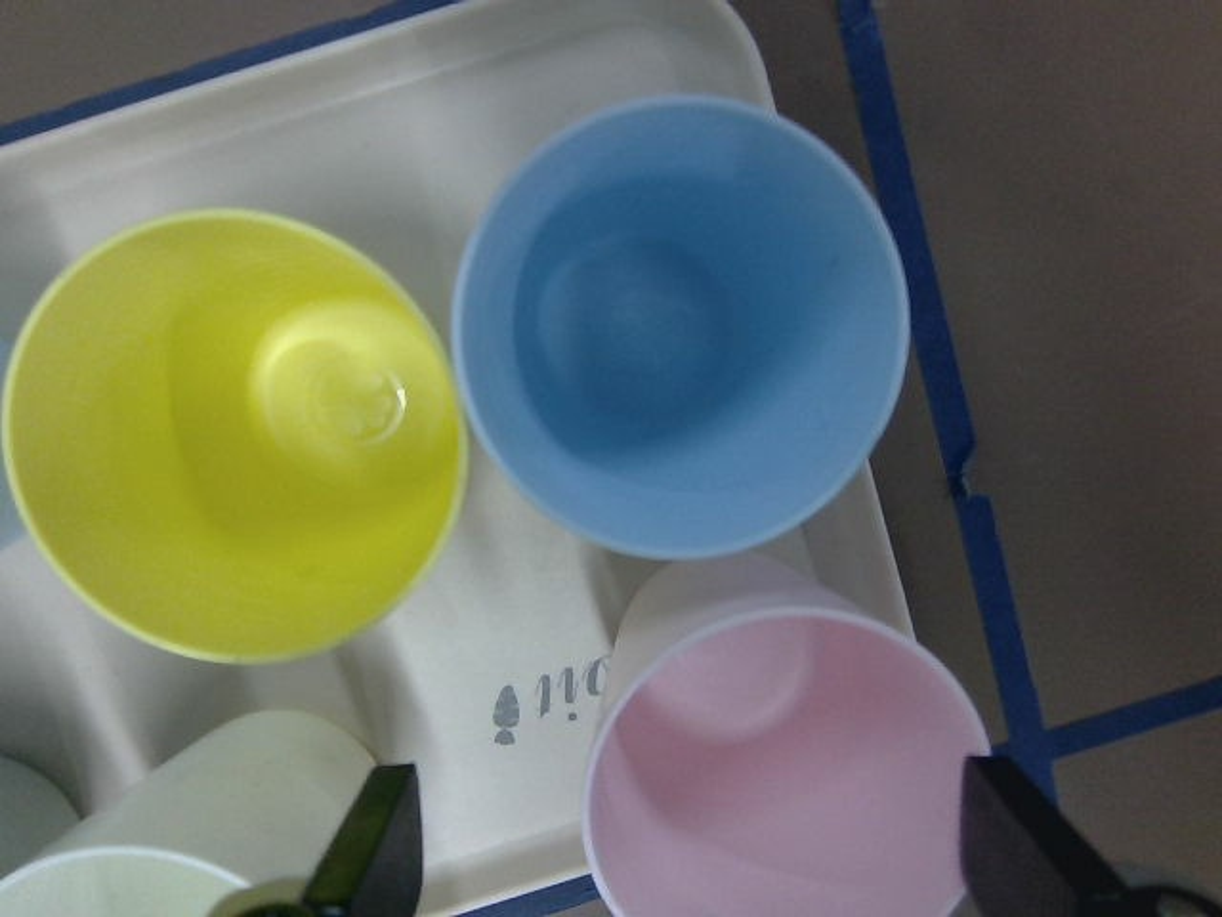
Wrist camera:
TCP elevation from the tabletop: 8.5 cm
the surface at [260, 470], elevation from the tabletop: 1.7 cm
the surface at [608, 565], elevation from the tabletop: 0.0 cm
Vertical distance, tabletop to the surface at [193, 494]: 4.6 cm
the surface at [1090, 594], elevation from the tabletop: 0.0 cm
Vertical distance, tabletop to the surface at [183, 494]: 4.9 cm
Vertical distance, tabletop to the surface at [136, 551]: 7.2 cm
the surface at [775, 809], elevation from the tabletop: 3.3 cm
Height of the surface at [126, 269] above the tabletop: 7.5 cm
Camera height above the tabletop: 23.3 cm
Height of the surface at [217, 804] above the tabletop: 6.2 cm
